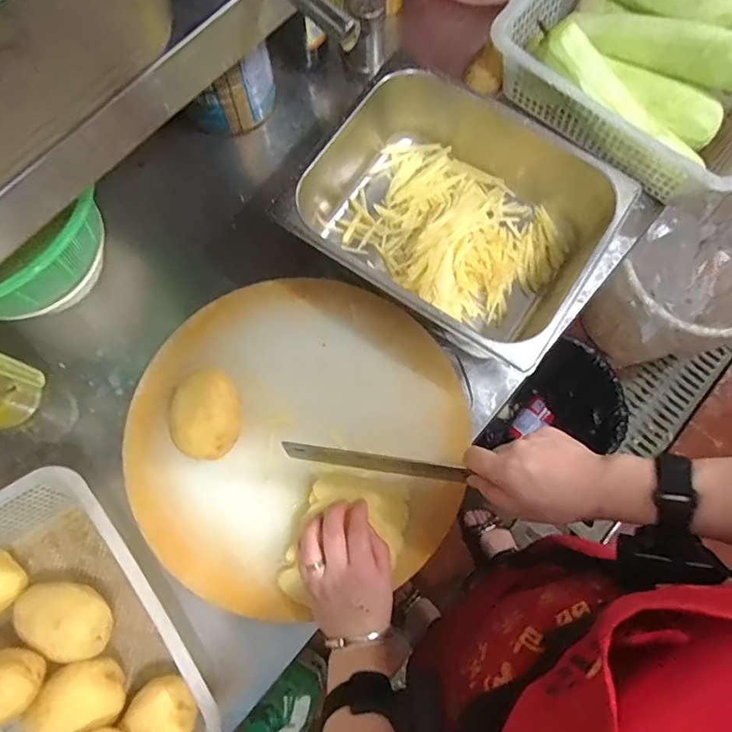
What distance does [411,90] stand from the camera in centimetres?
58.5

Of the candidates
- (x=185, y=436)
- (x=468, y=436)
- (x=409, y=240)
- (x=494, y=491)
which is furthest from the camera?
(x=409, y=240)

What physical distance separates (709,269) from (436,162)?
0.697 metres

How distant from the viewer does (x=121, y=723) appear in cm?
45.4

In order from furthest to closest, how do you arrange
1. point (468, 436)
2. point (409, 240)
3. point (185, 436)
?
point (409, 240) > point (468, 436) > point (185, 436)

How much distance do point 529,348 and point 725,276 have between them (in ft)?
2.476

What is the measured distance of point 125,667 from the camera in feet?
1.603

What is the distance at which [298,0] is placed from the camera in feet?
1.121

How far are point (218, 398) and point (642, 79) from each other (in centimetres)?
58.2

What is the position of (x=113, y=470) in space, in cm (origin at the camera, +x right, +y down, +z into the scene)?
(-27.8, 11.6, 56.3)

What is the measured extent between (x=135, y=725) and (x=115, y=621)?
0.325ft

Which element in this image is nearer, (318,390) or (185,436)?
(185,436)

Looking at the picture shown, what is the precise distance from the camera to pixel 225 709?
0.484 m

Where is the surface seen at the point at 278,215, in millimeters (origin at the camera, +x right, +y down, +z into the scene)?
(-89, -154, 534)

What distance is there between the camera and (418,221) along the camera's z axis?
0.617 metres

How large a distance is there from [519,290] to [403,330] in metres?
0.159

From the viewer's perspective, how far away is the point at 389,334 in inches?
22.10

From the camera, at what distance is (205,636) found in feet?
1.706

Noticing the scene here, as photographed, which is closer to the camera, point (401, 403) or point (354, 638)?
point (354, 638)

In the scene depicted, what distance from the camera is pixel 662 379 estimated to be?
120.2 centimetres

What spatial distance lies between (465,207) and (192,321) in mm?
342

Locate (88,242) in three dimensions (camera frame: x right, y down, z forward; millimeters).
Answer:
(-271, -120, 513)

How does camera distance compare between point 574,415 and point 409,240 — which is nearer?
point 409,240
